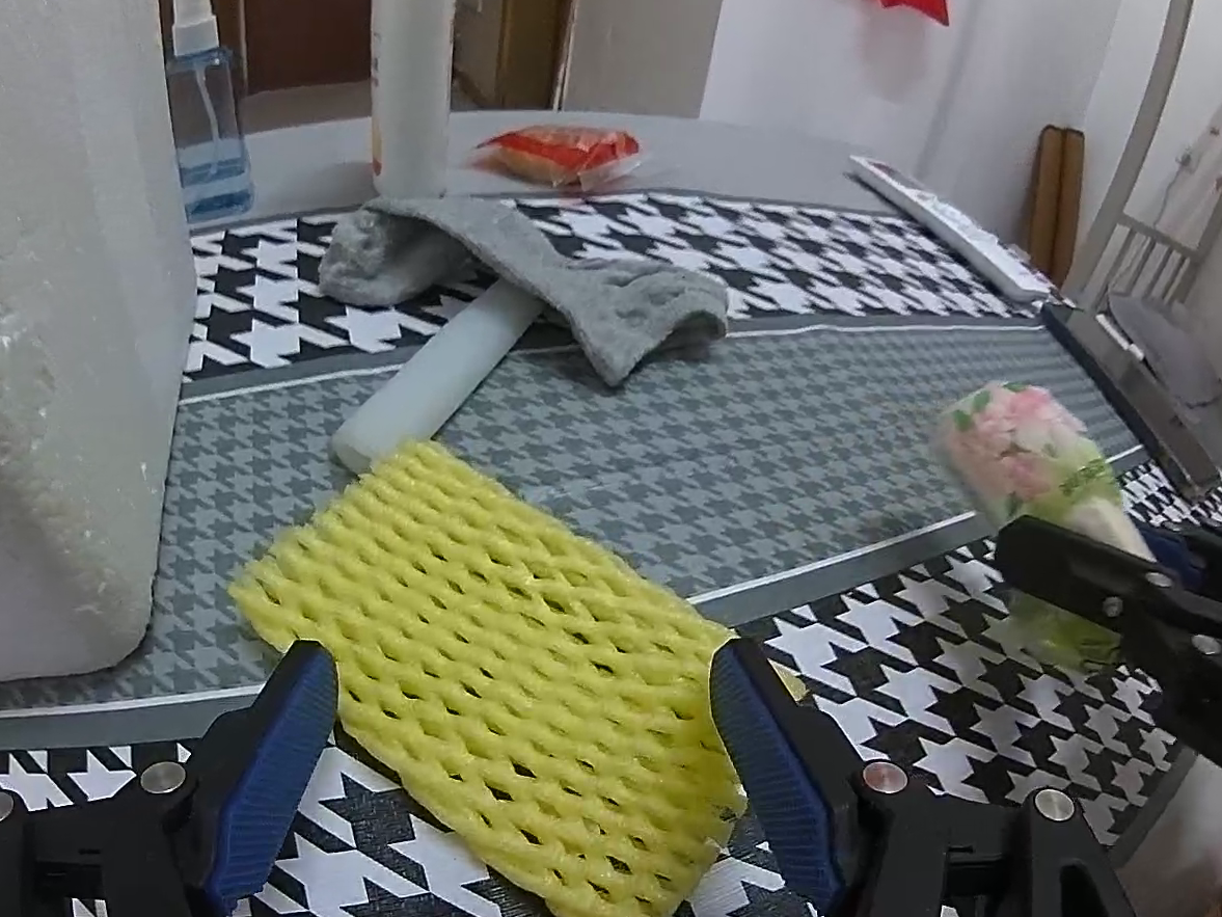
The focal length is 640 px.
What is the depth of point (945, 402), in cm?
22.8
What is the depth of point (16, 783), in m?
0.102
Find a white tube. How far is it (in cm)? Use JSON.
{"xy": [439, 380], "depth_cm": 19.0}
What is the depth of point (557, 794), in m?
0.113
